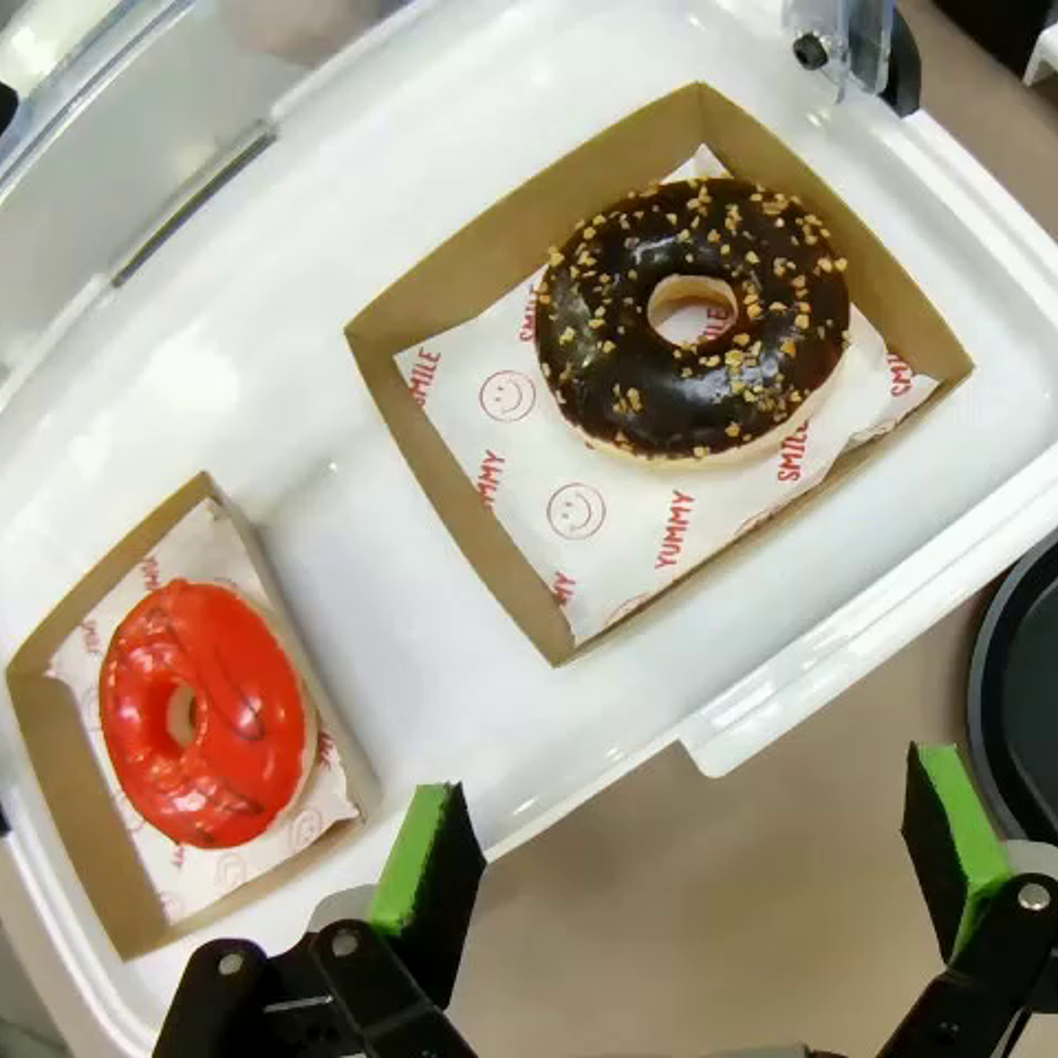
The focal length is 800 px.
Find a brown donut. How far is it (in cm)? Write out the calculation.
Location: (653, 397)
Edges: (535, 334), (847, 304)
Apparent size = √((847 − 535)² + (334 − 304)²) = 313 px
True size ≈ 8.9 cm
Depth = focal length × true size ÷ apparent size = 800 × 8.9 ÷ 313 = 22.7 cm
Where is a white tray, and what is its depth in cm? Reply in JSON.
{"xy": [212, 364], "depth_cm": 28.6}
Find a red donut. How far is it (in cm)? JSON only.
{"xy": [203, 706], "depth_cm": 22.1}
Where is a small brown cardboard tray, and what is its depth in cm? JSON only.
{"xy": [104, 860], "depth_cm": 24.8}
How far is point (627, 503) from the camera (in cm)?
24.2
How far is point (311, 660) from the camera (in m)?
0.259
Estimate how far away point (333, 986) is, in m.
0.083
